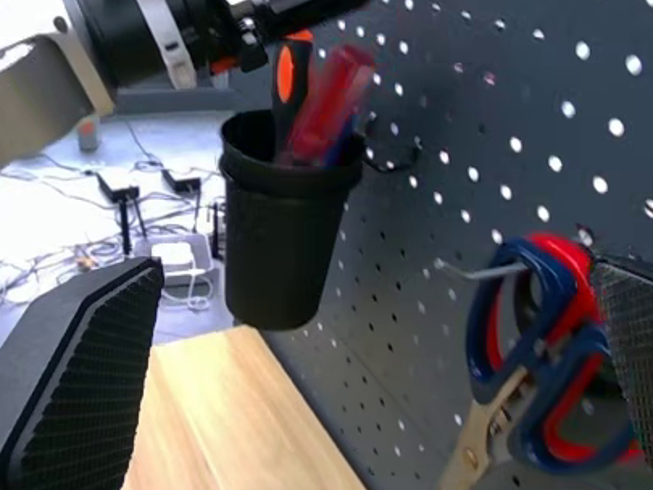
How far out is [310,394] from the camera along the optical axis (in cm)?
54.8

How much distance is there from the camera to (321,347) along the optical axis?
509mm

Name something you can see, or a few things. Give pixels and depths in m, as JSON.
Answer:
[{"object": "red-handled screwdriver", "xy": [345, 89], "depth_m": 0.314}]

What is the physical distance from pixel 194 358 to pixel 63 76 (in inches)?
15.43

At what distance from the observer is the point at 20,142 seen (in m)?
0.242

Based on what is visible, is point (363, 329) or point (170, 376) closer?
point (363, 329)

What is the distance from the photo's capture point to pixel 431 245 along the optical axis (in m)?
0.343

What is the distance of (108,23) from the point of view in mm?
243

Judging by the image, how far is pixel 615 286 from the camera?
9.9 centimetres

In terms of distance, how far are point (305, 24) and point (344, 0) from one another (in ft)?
0.061

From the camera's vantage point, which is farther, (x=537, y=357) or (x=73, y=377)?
(x=537, y=357)

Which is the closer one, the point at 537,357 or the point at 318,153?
the point at 537,357

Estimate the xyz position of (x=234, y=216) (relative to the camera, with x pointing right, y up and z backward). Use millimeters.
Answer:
(-49, 15, -336)

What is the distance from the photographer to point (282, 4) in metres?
0.252

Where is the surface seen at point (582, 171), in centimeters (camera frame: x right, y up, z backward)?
(9.7, 2.8, -24.3)

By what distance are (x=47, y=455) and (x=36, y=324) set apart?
0.017 m

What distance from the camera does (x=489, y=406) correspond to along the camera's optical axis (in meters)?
0.273

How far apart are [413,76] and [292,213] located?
0.096 m
